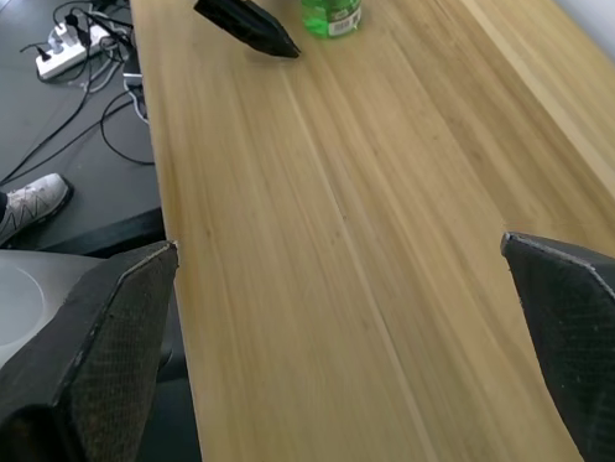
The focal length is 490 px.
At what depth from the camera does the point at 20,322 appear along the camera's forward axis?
1.024 feet

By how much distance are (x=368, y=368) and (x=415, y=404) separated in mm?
28

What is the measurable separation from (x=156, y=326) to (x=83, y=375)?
27 millimetres

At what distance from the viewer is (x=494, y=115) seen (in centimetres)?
31.0

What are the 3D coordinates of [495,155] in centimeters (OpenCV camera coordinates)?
(11.6, -4.6, 29.6)

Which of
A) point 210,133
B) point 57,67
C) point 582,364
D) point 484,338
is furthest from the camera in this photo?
point 57,67

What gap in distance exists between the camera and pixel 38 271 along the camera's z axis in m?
0.327

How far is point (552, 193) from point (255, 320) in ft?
0.608

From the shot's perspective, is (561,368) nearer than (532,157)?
Yes

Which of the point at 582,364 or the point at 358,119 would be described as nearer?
the point at 582,364

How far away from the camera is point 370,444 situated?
23.6 cm

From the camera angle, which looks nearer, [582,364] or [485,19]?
[582,364]

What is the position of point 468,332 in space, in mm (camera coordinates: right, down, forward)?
(82, 52, 252)

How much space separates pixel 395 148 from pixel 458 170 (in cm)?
4.2

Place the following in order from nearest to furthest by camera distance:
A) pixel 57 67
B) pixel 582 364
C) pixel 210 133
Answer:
pixel 582 364, pixel 210 133, pixel 57 67

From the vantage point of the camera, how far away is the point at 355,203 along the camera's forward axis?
0.980 feet

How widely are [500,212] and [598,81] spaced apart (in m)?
0.119

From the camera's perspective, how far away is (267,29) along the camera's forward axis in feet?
1.118

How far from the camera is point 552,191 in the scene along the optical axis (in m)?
0.279

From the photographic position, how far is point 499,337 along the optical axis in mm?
248

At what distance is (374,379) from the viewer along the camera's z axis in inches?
9.83

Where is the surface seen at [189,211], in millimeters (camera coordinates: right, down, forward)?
(-78, -13, 319)

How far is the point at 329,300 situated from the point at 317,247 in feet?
0.112
